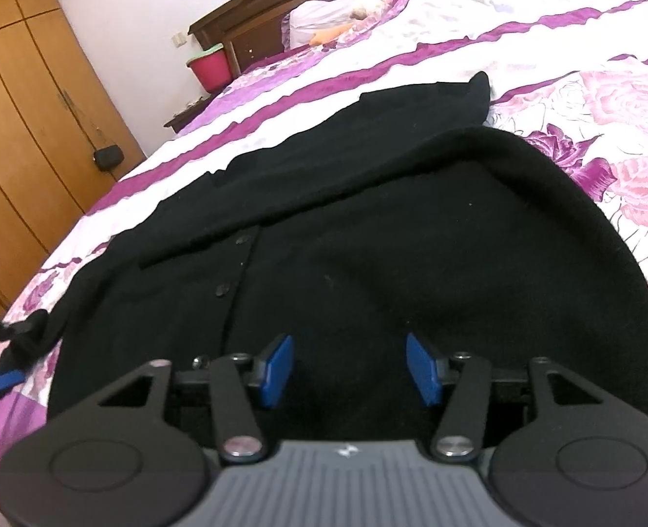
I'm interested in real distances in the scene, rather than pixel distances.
The distance of the point at (195, 498) from the point at (596, 241) is about 17 cm.
The vector from the point at (80, 23) to the point at (315, 244) has a length of 313 cm.
The z-distance from the camera to the point at (560, 52) is 29 cm.
The point at (596, 241) has a depth from the camera of 13 cm.
Measured from the camera, the farther of the point at (175, 13) and the point at (195, 498) is the point at (175, 13).
The point at (80, 23) appears at a camera distance of 186 cm.
The depth of the point at (182, 130) is 122 cm.
